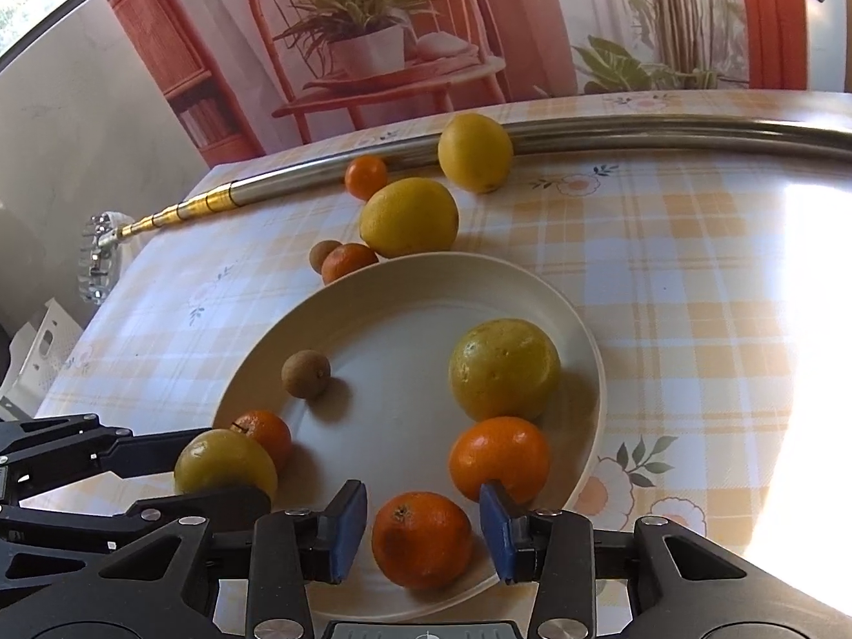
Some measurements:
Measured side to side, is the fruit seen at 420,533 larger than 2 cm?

Yes.

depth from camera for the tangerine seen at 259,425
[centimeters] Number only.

22.7

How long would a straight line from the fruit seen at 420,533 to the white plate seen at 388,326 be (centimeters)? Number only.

16.0

